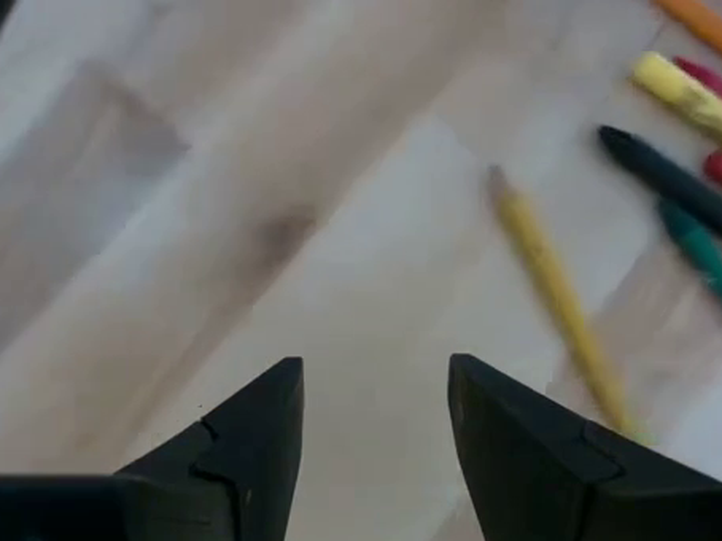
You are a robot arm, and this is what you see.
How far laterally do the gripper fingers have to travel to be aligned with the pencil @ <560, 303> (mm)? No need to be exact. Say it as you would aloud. Right sixty-three millimetres.
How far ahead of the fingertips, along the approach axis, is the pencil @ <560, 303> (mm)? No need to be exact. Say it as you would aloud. Fifty-seven millimetres.
